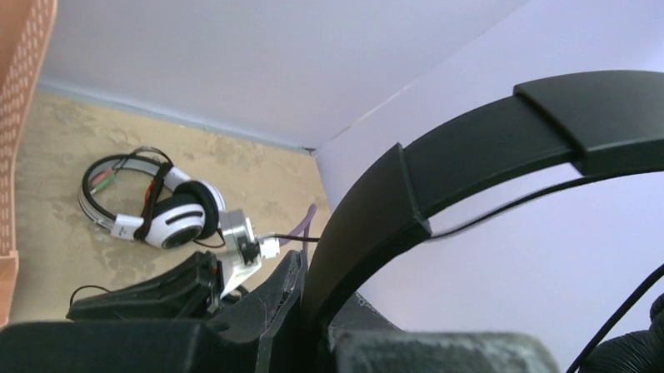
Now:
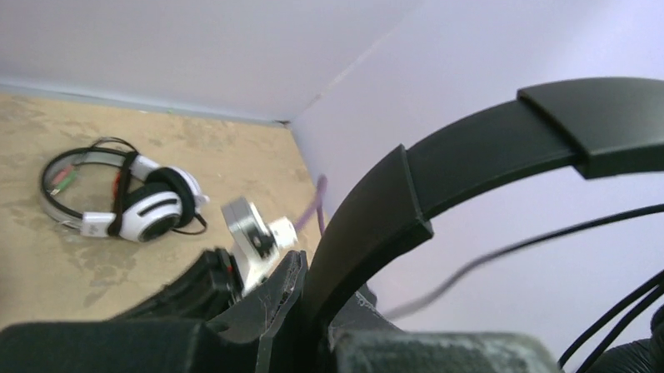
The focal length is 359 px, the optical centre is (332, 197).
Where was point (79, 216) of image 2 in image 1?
[112, 217]
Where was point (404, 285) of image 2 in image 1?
[409, 325]
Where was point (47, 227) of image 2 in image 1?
[82, 224]
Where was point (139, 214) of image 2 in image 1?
[166, 222]
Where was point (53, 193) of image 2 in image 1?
[92, 193]
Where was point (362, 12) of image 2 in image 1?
[398, 57]
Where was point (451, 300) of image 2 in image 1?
hidden
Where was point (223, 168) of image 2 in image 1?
[248, 187]
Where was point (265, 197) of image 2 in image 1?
[283, 220]
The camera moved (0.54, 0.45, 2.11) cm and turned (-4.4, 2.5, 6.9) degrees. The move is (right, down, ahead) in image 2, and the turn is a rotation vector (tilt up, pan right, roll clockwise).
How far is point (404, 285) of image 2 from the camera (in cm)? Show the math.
Same point in image 1: (409, 325)
Lens distortion: small
With the camera's turn undone = (409, 325) rotated by (4.4, -2.5, -6.9) degrees = (404, 285)
Disparity in x = 404 − 404 = 0 px, too small to triangulate
Depth by eye ≈ 85.1 cm
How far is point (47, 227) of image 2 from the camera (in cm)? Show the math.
Same point in image 1: (82, 224)
Lens distortion: small
With the camera's turn undone = (82, 224) rotated by (4.4, -2.5, -6.9) degrees = (63, 228)
Disparity in x = 63 − 47 = 16 px
Pixels from centre = 63 − 332 = -269 px
Depth = (focal length × move right − pixels from centre × move ahead) / disparity = (359 × 0.54 − (-269) × 2.11) / 16 = (193.86 − (-567.59)) / 16 = 761.45 / 16 = 47.6 cm
